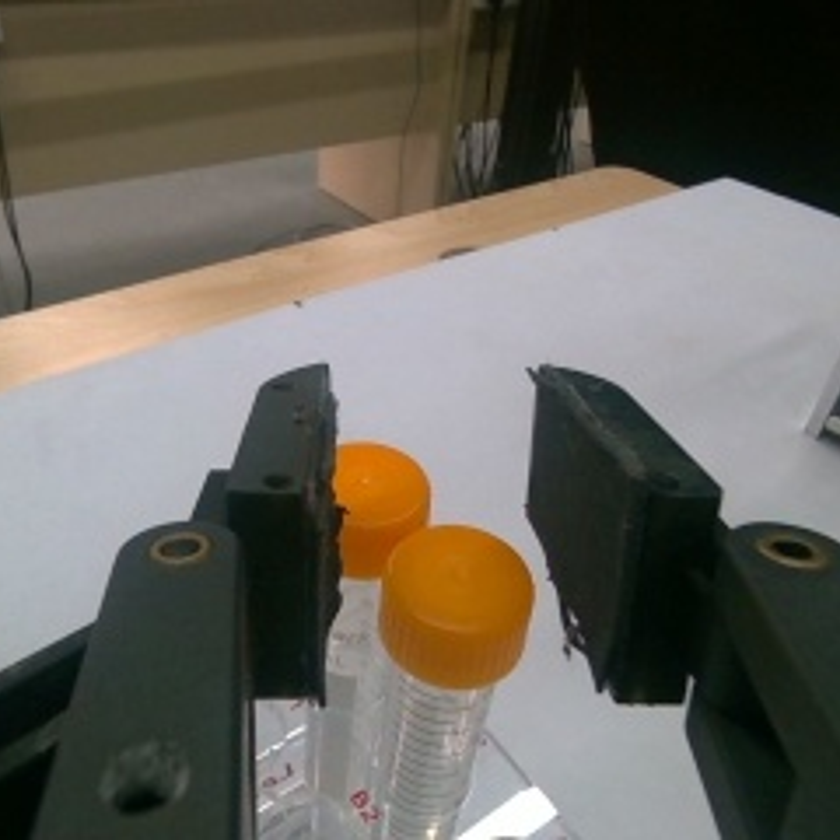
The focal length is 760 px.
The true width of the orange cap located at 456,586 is 1.9cm.
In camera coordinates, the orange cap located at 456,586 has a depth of 10.2cm.
